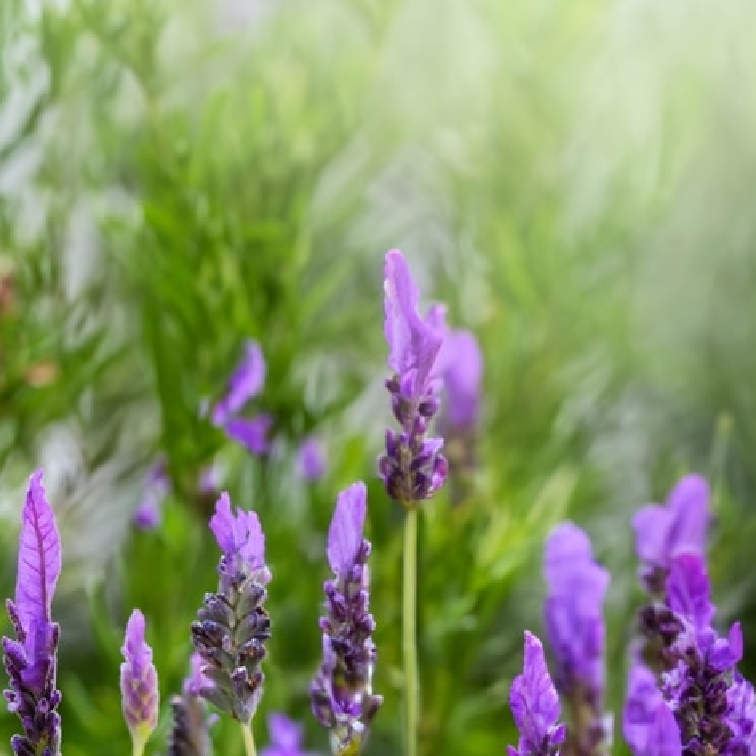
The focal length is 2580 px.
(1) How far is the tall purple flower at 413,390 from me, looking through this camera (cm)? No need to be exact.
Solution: 47 cm
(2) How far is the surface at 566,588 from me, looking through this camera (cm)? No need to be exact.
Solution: 53 cm
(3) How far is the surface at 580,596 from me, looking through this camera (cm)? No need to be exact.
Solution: 53 cm
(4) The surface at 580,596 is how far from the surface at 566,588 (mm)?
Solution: 4 mm
